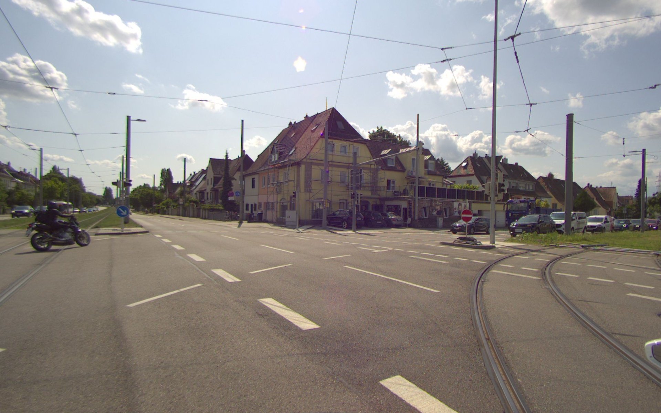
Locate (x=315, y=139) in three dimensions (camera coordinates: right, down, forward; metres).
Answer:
(-1.84, -6.97, 35.14)

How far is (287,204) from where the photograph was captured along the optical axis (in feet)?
120

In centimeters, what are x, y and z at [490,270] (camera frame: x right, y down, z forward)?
(398, 149, 855)

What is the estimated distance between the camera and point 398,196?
36851mm

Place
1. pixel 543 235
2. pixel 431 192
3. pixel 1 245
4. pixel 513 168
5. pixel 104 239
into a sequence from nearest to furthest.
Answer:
pixel 1 245
pixel 104 239
pixel 543 235
pixel 431 192
pixel 513 168

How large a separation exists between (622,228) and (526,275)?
3188 cm

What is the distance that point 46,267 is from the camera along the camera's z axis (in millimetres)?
7210

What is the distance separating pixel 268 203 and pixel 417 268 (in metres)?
35.0

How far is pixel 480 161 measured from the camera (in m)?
58.3

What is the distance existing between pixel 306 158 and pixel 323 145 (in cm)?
247

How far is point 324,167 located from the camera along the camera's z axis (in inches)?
1167

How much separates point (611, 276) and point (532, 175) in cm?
6928

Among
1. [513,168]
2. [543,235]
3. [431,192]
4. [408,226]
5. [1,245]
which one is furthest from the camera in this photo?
[513,168]

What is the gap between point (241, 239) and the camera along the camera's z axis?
547 inches

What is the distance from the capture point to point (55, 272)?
6.68 meters

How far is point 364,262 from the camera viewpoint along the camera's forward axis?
8.64 meters

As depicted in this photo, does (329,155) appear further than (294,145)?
No

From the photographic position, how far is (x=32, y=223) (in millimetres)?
10664

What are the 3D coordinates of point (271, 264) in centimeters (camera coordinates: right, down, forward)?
(-144, 126, 796)

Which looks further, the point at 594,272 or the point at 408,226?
the point at 408,226

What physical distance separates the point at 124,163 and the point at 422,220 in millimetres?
27903

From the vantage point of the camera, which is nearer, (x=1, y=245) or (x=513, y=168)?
(x=1, y=245)

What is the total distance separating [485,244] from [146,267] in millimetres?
13251
